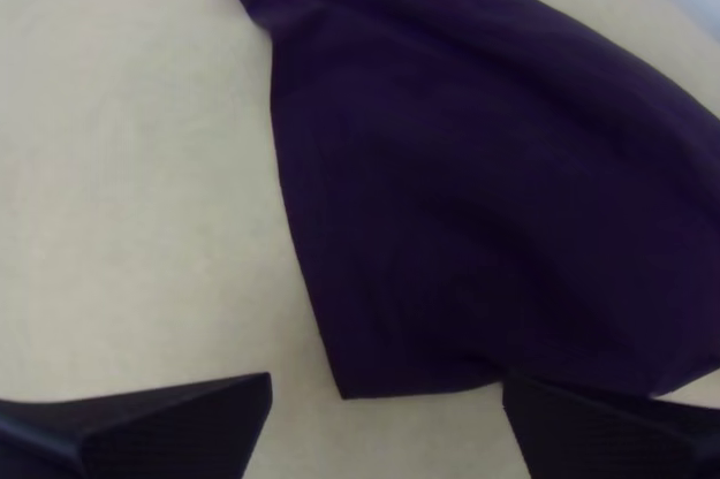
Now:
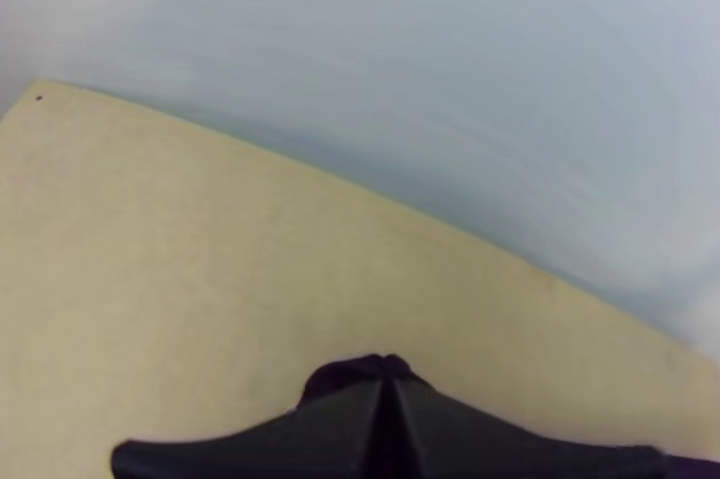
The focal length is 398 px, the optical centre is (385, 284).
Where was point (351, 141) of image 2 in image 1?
out of view
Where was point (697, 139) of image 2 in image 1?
out of view
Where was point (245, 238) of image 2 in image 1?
out of view
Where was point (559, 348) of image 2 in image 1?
[662, 39]
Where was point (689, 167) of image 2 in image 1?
out of view
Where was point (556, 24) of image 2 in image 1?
out of view
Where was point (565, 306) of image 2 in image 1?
[657, 10]
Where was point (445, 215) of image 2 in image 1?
out of view
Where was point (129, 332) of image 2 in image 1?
out of view
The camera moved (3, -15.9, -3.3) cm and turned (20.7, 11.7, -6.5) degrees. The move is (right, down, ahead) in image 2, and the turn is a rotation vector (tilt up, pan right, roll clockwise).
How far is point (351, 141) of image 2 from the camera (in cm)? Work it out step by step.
Same point in image 1: out of view, so can't triangulate
Estimated depth ≈ 34.4 cm
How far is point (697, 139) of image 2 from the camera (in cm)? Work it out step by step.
Same point in image 1: out of view, so can't triangulate
Estimated depth ≈ 27.5 cm
